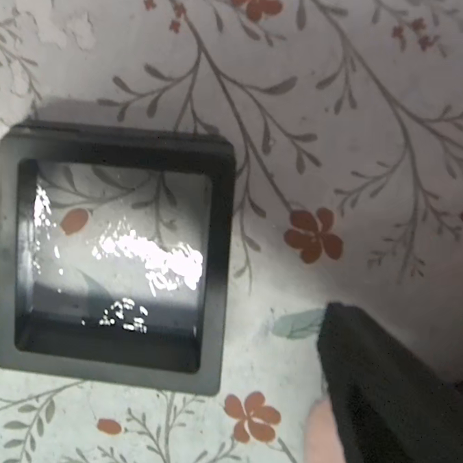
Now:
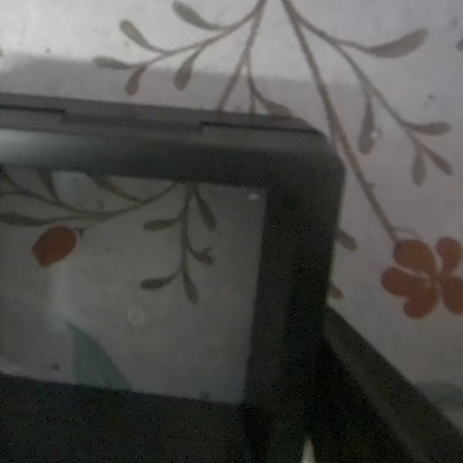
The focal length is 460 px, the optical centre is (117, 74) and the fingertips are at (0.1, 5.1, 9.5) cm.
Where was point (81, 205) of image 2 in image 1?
[91, 194]
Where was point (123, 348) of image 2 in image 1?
[120, 290]
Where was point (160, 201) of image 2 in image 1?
[141, 189]
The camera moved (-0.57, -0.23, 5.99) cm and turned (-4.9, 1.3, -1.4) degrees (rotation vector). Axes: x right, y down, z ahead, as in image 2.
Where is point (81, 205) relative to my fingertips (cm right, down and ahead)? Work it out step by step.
Match in image 1: (91, 194)
Lens distortion: small
Without the rotation = (91, 194) rotated by (4.9, -1.3, 1.4) degrees = (79, 152)
Shift in y = 152 − 205 = -53 px
Pixels from centre = 152 − 74 = 78 px
Depth = (focal length × move down − pixels from centre × move ahead) ÷ shift = (460 × (-0.23) − 78 × 5.99) ÷ (-53) = (-105.8 − 467.22) ÷ (-53) = -573.02 ÷ (-53) = 10.8 cm
Right of the camera ≈ -0.9 cm
Down from the camera ≈ 2.9 cm
From the fingertips = (right, down, depth) − fingertips = (-0.9, 2.9, 10.8) − (0.1, 5.1, 9.5) = (-1.0, -2.2, 1.3) cm
Is that point where the fingertips would close? no
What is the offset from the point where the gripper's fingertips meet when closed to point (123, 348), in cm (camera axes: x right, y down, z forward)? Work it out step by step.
Match in image 1: (120, 290)
Lens distortion: small
Without the rotation = (120, 290) rotated by (4.9, -1.3, 1.4) degrees = (105, 244)
Shift in y = 244 − 348 = -104 px
Pixels from centre = 244 − 74 = 170 px
Depth = (focal length × move down − pixels from centre × move ahead) ÷ shift = (460 × (-0.23) − 170 × 5.99) ÷ (-104) = (-105.8 − 1018.3) ÷ (-104) = -1124.1 ÷ (-104) = 10.8 cm
Right of the camera ≈ 0.1 cm
Down from the camera ≈ 6.0 cm
From the fingertips = (right, down, depth) − fingertips = (0.1, 6.0, 10.8) − (0.1, 5.1, 9.5) = (0.0, 0.9, 1.3) cm
Is that point where the fingertips would close? maybe
